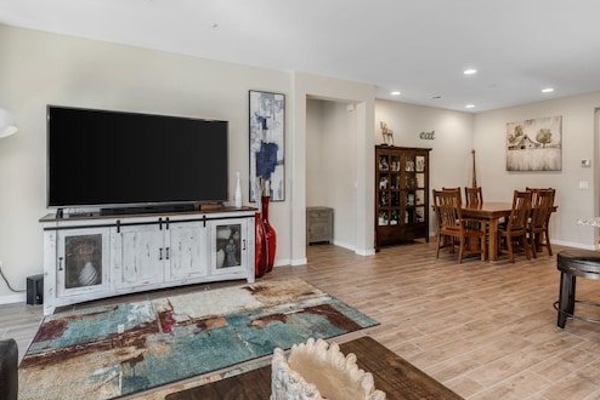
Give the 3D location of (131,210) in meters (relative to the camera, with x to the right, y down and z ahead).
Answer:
(-1.72, 0.10, 3.70)

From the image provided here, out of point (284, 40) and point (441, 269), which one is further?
point (441, 269)

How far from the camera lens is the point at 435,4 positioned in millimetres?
2704

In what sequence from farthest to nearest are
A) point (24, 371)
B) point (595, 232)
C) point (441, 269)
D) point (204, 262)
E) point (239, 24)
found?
point (595, 232), point (441, 269), point (204, 262), point (239, 24), point (24, 371)

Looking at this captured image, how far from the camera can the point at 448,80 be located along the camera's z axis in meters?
4.90

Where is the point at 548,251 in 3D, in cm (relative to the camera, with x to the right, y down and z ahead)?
(385, 79, 523)

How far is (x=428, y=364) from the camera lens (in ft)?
7.50

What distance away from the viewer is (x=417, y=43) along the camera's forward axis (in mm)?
3533

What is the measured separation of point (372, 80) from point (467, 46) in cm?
157

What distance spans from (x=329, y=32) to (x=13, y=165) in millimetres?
3283

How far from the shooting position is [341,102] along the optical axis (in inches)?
217

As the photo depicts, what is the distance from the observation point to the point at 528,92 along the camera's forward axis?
5487mm

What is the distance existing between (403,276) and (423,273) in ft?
1.08

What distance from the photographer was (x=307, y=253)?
18.0ft

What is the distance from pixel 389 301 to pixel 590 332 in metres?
1.59

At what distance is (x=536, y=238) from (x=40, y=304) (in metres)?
6.46

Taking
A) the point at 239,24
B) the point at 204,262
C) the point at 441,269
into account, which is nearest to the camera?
the point at 239,24

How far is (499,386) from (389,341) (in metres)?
0.75

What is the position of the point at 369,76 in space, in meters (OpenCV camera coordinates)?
(0.99, -1.74, 4.78)

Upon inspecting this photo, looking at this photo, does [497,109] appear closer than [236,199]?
No

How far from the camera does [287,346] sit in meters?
2.54

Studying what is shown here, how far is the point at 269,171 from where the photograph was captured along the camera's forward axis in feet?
15.0
